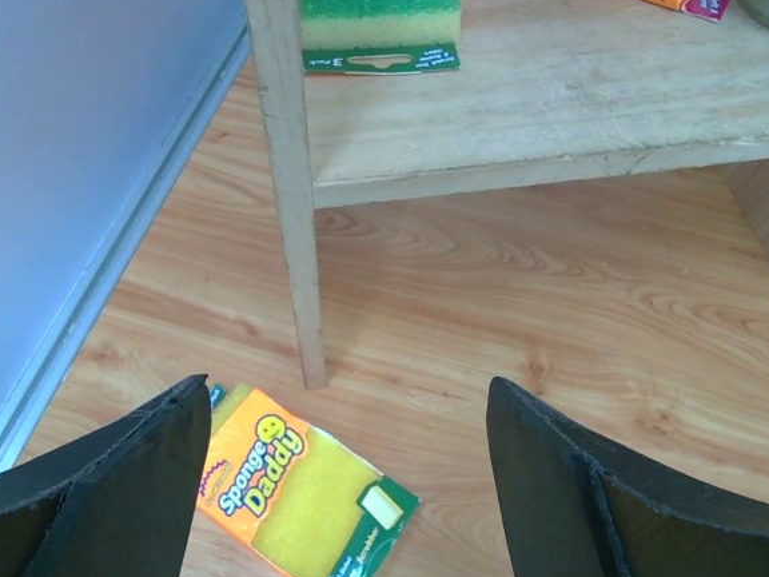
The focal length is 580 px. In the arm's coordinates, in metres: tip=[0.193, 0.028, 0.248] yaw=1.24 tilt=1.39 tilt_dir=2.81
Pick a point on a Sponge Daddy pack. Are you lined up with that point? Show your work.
Sponge Daddy pack: at (305, 496)
Where the gripper would land if lowered vertically: (349, 515)
Gap right in the image ≈ -0.023 m
Gap up in the image ≈ 0.010 m
Image right, in the arm's axes = (cos(yaw), sin(yaw)) = (cos(1.24), sin(1.24)) = (0.325, 0.946)
Image up, in the arm's axes = (-sin(yaw), cos(yaw)) = (-0.946, 0.325)
Move = gap right × image right + gap up × image up = -0.023 × (0.325, 0.946) + 0.010 × (-0.946, 0.325) = (-0.017, -0.019) m
Goal = tip + move = (0.193, 0.028) + (-0.017, -0.019) = (0.176, 0.009) m
Distance to move = √((-0.017)² + (-0.019)²) = 0.025 m
Lined up (within 0.02 m)? 0.025 ≥ 0.02, so no
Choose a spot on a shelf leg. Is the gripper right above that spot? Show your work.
Shelf leg: at (305, 262)
Where the gripper would land if lowered vertically: (349, 515)
Gap right in the image ≈ -0.021 m
Gap up in the image ≈ 0.092 m
Image right, in the arm's axes = (cos(yaw), sin(yaw)) = (cos(1.24), sin(1.24)) = (0.325, 0.946)
Image up, in the arm's axes = (-sin(yaw), cos(yaw)) = (-0.946, 0.325)
Move = gap right × image right + gap up × image up = -0.021 × (0.325, 0.946) + 0.092 × (-0.946, 0.325) = (-0.094, 0.010) m
Goal = tip + move = (0.193, 0.028) + (-0.094, 0.010) = (0.099, 0.038) m
Distance to move = √((-0.094)² + 0.010²) = 0.095 m
Lined up (within 0.02 m)? 0.095 ≥ 0.02, so no
